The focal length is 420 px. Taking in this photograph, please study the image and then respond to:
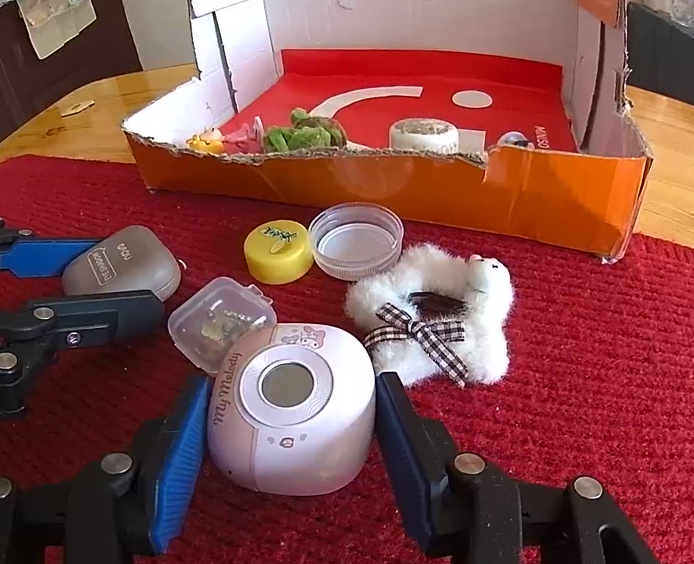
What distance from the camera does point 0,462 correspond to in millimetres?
112

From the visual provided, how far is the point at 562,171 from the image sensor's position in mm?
136

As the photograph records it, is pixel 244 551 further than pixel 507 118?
No

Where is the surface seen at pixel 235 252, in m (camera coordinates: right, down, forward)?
(-0.052, -0.014, 0.188)

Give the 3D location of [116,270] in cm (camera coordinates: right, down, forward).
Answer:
(-9.0, -0.4, 14.5)

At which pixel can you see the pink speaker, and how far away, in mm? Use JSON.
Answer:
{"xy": [293, 413], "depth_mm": 97}

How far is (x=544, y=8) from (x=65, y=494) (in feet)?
1.246

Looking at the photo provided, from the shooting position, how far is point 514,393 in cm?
12.8

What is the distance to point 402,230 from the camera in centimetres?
17.5

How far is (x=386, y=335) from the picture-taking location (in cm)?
13.3

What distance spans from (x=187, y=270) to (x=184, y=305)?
3.6cm

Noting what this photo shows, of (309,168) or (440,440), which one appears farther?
(309,168)

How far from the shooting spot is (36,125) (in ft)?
1.415

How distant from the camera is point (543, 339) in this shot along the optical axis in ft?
0.465

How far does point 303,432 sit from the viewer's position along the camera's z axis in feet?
0.313

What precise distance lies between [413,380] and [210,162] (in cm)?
13.8

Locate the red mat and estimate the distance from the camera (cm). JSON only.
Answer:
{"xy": [630, 420], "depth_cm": 11.4}

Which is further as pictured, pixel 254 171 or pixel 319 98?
pixel 319 98

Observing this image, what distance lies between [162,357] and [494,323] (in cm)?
12.3
